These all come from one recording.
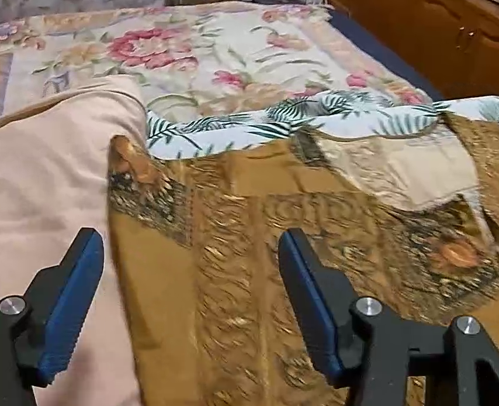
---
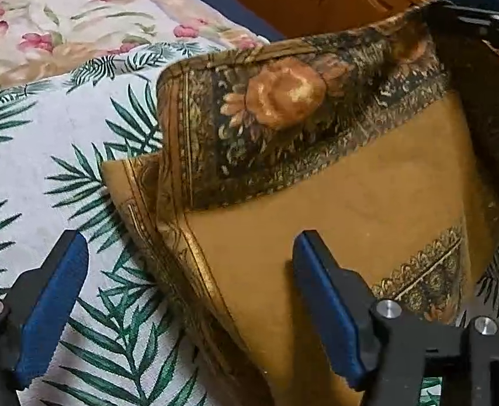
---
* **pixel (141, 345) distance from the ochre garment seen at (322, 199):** 0.097 metres
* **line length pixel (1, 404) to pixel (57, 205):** 0.133 metres
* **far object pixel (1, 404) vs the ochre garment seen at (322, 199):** the ochre garment seen at (322, 199)
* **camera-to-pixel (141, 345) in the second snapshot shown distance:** 0.144 metres
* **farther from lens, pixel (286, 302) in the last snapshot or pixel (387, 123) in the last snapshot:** pixel (387, 123) in the last snapshot
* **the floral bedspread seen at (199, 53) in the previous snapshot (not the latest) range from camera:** 0.993 metres
